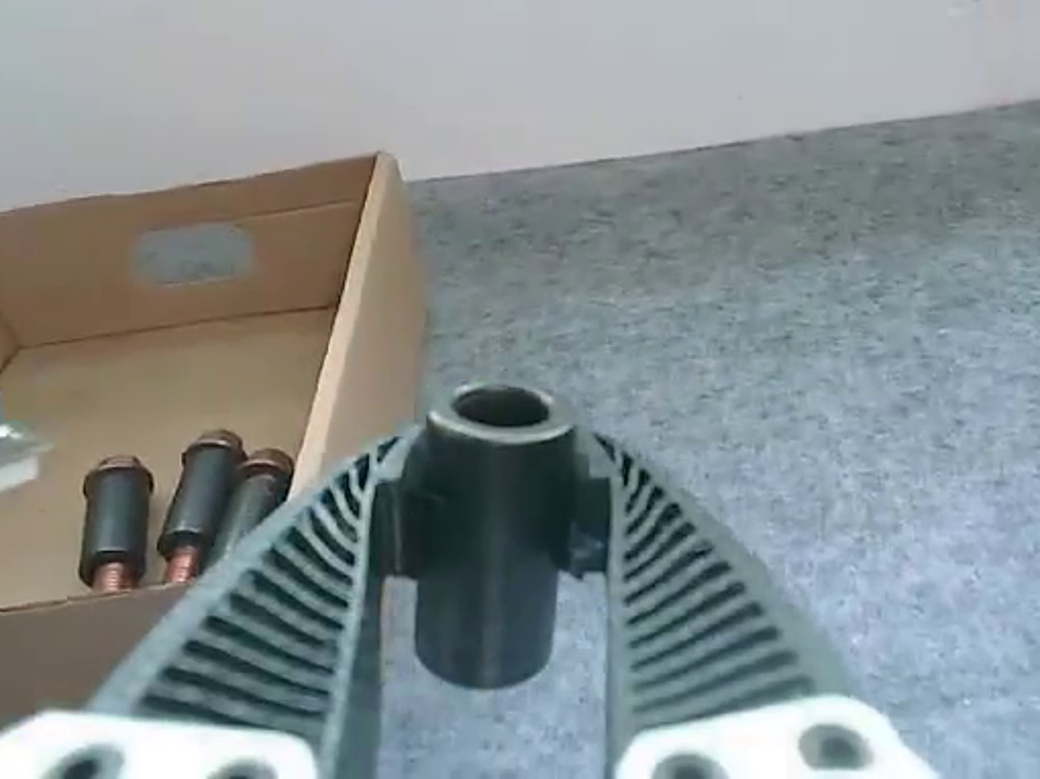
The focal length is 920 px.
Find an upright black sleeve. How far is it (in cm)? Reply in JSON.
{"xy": [494, 598], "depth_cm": 12.2}
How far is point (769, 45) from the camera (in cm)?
43.7
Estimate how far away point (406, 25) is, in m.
0.429
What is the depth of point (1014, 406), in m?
0.297
